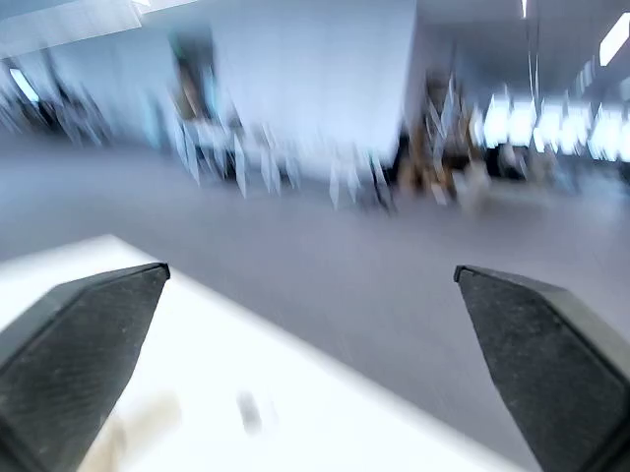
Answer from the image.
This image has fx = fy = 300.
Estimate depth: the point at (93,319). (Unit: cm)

I'd estimate 6.4 cm.

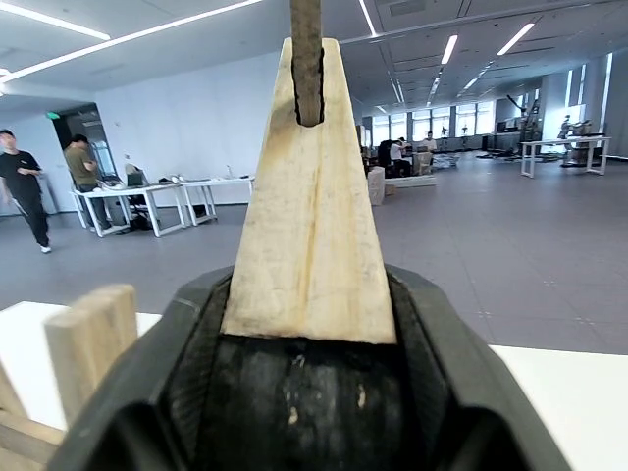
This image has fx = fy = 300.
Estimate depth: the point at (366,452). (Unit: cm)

I'd estimate 6.1 cm.

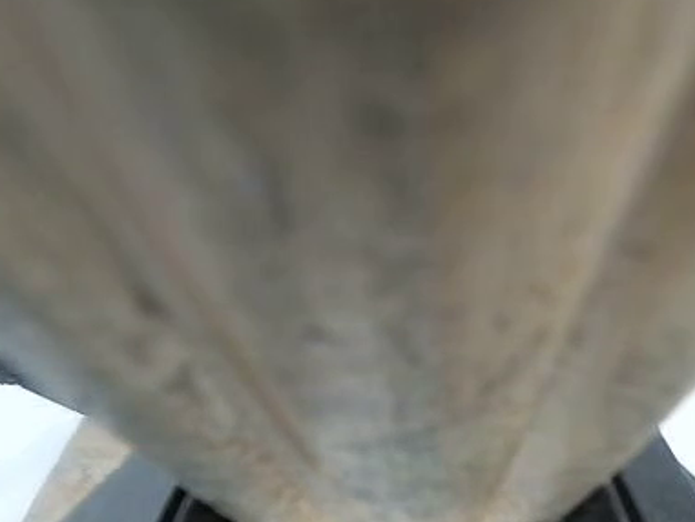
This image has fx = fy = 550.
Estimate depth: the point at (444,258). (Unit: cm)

I'd estimate 4.3 cm.

